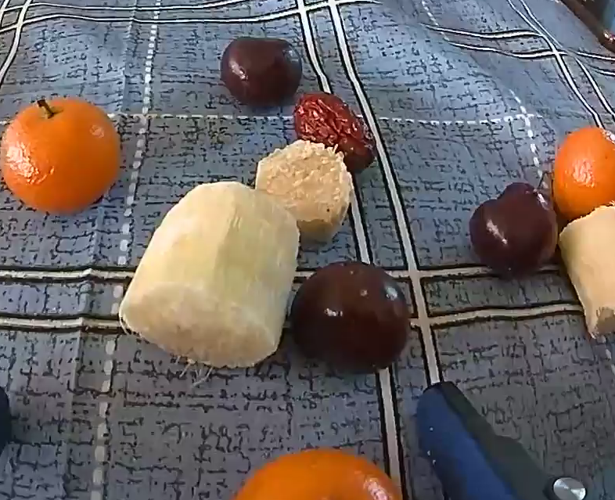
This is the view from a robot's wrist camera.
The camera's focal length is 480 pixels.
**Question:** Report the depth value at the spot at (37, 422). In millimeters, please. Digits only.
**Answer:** 99

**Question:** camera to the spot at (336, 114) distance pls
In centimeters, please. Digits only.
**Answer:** 15.5

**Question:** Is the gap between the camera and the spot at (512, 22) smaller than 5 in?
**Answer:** no

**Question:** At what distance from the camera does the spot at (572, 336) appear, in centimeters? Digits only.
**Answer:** 13.9

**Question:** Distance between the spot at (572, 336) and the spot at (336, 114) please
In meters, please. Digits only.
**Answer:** 0.107

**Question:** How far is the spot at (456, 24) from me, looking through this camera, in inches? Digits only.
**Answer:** 9.7

